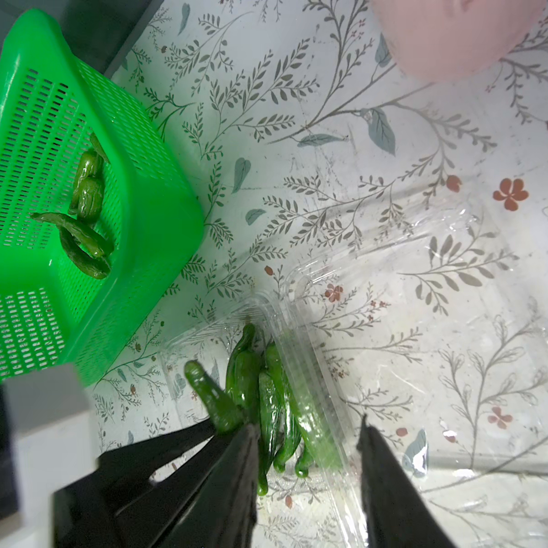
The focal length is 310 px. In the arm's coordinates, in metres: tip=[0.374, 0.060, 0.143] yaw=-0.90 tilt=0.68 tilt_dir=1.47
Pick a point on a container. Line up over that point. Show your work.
Container: pixel (363, 355)
Going straight down, the gripper lands at: (412, 345)
Offset right in the picture ≈ -0.036 m
Offset up in the picture ≈ -0.011 m
Picture right, in the arm's axes = (cos(yaw), sin(yaw)) = (cos(-0.90), sin(-0.90)) = (0.622, -0.783)
Picture up, in the arm's axes = (-sin(yaw), cos(yaw)) = (0.783, 0.622)
Move = offset right × picture right + offset up × picture up = -0.036 × (0.622, -0.783) + (-0.011) × (0.783, 0.622) = (-0.031, 0.021) m
Goal = tip + move = (0.374, 0.060) + (-0.031, 0.021) = (0.343, 0.081) m
Distance to move = √((-0.031)² + 0.021²) = 0.037 m
Already lined up (within 0.02 m)? 0.037 ≥ 0.02, so no
